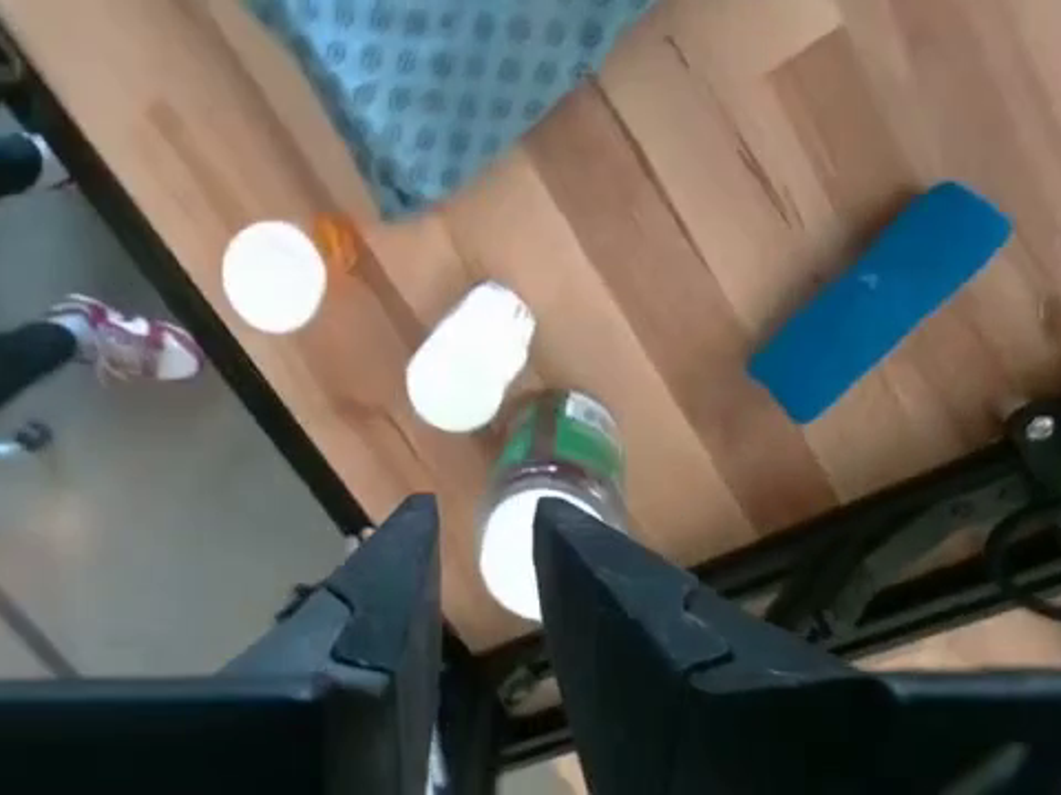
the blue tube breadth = 1.5 inches
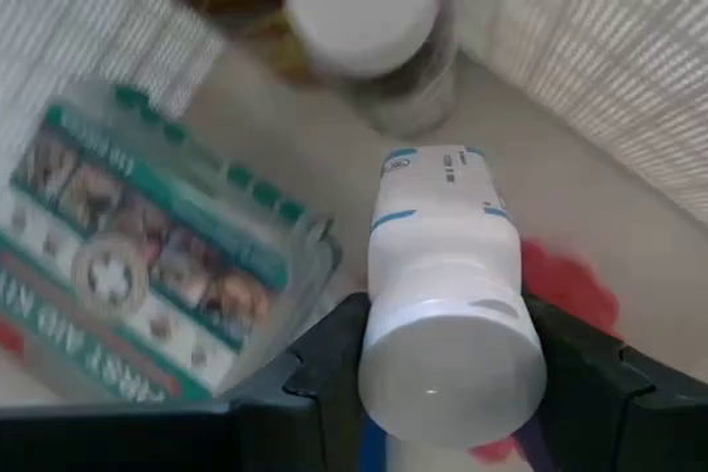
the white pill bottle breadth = 1.4 inches
